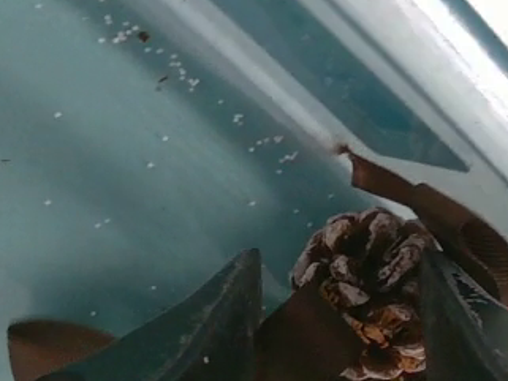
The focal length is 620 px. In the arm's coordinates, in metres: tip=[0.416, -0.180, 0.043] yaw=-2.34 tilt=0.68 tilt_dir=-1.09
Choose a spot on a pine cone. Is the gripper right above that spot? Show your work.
Pine cone: pixel (364, 256)
Spot straight below the gripper: (339, 263)
Offset right in the picture ≈ 0.005 m
Offset up in the picture ≈ 0.002 m
Picture right, in the arm's axes = (cos(yaw), sin(yaw)) = (cos(-2.34), sin(-2.34)) = (-0.696, -0.718)
Picture up, in the arm's axes = (-sin(yaw), cos(yaw)) = (0.718, -0.696)
Move = offset right × picture right + offset up × picture up = 0.005 × (-0.696, -0.718) + 0.002 × (0.718, -0.696) = (-0.002, -0.005) m
Goal = tip + move = (0.416, -0.180) + (-0.002, -0.005) = (0.414, -0.185) m
Length of the move = √((-0.002)² + (-0.005)²) = 0.005 m
Lined up (within 0.02 m)? 0.005 < 0.02, so yes
